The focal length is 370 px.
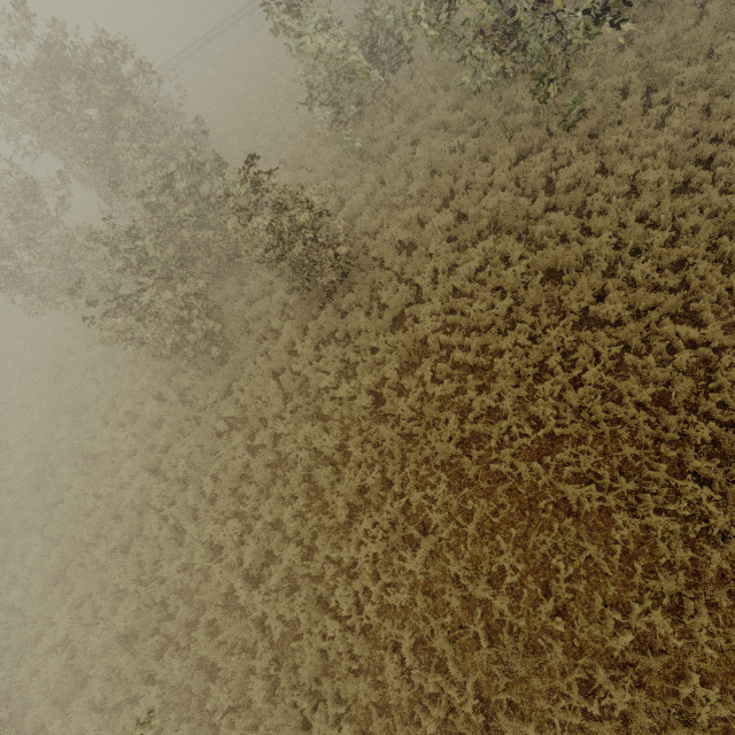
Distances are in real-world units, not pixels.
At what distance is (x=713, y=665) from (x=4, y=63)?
20.3 meters

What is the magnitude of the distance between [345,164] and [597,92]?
8.18 m

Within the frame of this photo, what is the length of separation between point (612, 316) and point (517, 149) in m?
6.14

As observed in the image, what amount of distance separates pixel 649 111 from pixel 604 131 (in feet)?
3.39

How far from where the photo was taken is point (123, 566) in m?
10.4

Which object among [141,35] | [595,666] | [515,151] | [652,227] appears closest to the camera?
[595,666]

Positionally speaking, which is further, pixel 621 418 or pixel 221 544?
pixel 221 544

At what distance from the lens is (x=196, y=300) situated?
10.7 metres

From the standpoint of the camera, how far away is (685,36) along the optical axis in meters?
9.96

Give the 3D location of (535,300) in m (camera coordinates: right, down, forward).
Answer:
(3.98, -1.59, 8.70)

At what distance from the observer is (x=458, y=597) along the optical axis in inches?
277

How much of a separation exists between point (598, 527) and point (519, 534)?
1366 millimetres

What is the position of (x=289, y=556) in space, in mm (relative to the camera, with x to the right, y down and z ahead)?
(-1732, 4221, 8211)

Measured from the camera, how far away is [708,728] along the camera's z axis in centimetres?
524

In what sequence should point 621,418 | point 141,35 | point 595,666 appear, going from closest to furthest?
point 595,666, point 621,418, point 141,35

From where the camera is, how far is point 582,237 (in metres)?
8.87

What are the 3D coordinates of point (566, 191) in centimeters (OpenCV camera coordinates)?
(536, -474, 989)

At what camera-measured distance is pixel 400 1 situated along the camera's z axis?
17.7 meters

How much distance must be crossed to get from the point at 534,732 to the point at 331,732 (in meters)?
3.54

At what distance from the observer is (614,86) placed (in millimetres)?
10305

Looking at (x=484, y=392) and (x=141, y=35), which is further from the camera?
(x=141, y=35)

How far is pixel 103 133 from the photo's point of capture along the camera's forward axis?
12.1 metres

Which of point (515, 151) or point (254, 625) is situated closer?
point (254, 625)
